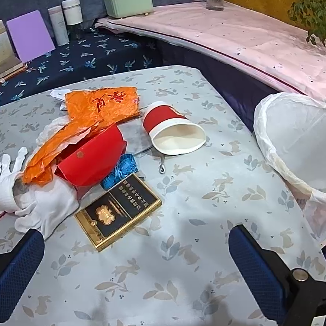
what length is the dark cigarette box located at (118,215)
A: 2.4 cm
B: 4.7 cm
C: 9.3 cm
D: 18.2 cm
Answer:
C
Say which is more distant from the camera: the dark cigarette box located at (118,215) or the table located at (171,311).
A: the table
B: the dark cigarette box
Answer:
B
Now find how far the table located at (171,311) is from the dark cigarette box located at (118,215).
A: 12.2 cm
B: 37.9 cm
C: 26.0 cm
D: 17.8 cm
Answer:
A
